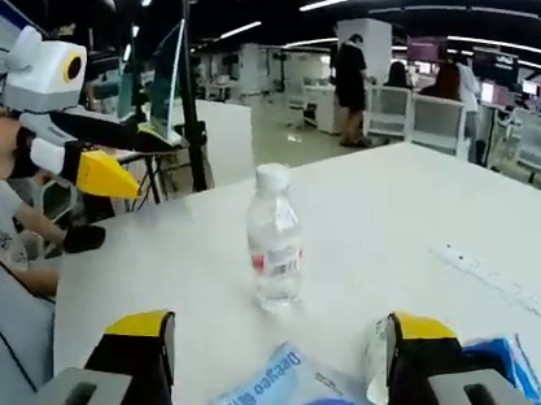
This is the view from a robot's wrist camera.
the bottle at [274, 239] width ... 5 cm.
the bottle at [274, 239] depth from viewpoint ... 27 cm.
